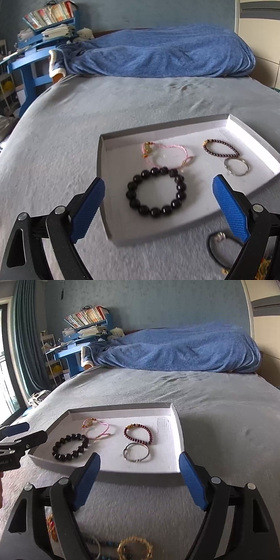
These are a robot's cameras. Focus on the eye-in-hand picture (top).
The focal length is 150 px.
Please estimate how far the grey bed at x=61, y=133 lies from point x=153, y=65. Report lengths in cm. 67.8
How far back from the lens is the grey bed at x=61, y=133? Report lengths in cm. 34.8
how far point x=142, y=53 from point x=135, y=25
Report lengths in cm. 86.4
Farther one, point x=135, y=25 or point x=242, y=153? point x=135, y=25
